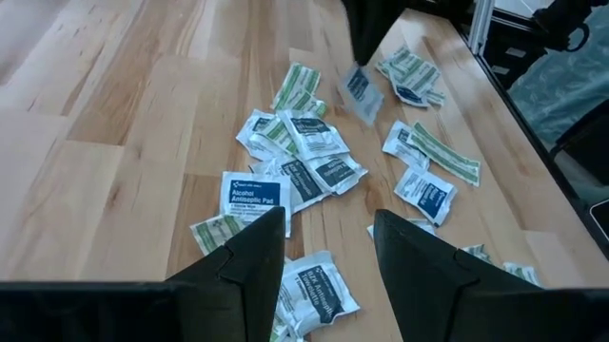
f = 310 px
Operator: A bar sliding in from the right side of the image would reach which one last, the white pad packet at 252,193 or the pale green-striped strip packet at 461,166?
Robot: The white pad packet.
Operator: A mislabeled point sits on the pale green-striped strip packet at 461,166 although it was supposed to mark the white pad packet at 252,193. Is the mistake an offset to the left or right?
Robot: Right.
